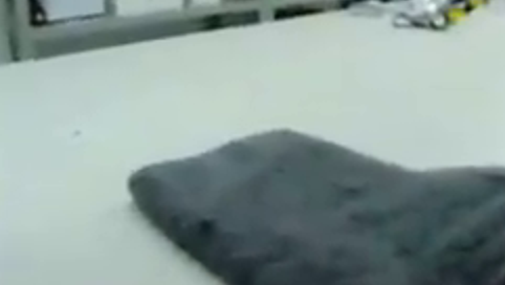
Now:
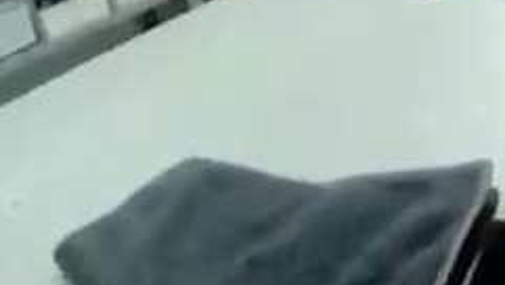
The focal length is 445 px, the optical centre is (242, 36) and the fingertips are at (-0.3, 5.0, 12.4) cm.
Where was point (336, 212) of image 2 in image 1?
[439, 188]
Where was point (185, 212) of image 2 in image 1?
[280, 169]
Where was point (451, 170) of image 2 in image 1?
out of view
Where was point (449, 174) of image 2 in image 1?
out of view
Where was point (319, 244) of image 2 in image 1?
[420, 211]
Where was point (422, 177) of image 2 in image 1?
out of view
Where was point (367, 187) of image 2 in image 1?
[464, 174]
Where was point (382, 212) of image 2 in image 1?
[479, 194]
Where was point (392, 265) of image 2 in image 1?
[492, 235]
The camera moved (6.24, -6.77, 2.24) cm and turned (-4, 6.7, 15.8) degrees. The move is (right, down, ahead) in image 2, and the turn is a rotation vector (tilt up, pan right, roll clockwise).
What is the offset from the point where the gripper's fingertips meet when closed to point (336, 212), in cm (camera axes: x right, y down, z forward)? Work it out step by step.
Match in image 1: (439, 188)
Lens distortion: large, but it mostly cancels out here
Corrected for the turn = (439, 188) rotated by (4, -6.7, -15.8) degrees = (405, 100)
Shift in y = 100 - 212 = -112 px
Pixels from centre = 100 - 36 = 64 px
Depth = (focal length * move down - pixels from centre * move ahead) / shift = (445 * (-6.77) - 64 * 2.24) / (-112) = (-3012.65 - 143.36) / (-112) = -3156.01 / (-112) = 28.2 cm
Right of the camera ~ 6.4 cm
Down from the camera ~ 12.0 cm
Offset = (right, down, depth) - fingertips = (6.4, 12.0, 28.2) - (-0.3, 5.0, 12.4) = (6.7, 7.0, 15.8) cm
Would closing now pinch that exact spot? no
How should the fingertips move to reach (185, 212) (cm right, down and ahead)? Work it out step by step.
Match in image 1: (280, 169)
Lens distortion: too large to triangulate
Depth ~ 35.5 cm
Right of the camera ~ -4.9 cm
Down from the camera ~ 14.9 cm
Offset = (right, down, depth) - fingertips = (-4.9, 14.9, 35.5) - (-0.3, 5.0, 12.4) = (-4.6, 9.9, 23.1) cm
Would closing now pinch that exact spot? no
